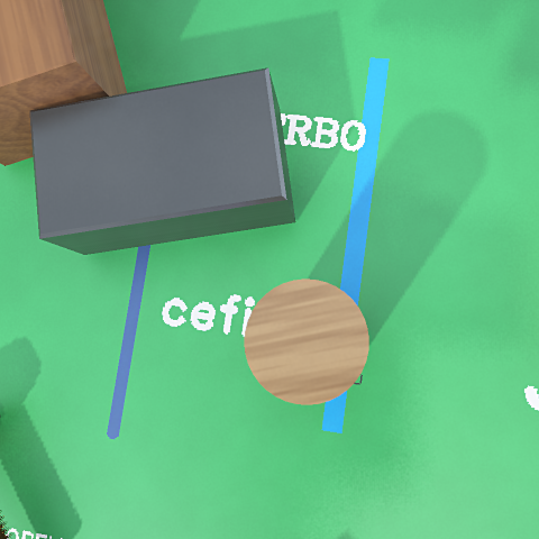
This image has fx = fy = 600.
The forward offset of the block seen at (162, 164) from the gripper's fingertips along the gripper's axis is 9.6 cm.
Seen from the gripper's frame, the fingertips reach the surface at (0, 528) by moving 8.4 cm left, 10.1 cm down and 4.7 cm forward.
Relative to the fingertips, the closer of the cylinder and the surface at (40, 282) is the cylinder.
The depth of the surface at (489, 264) is 18.8 cm.
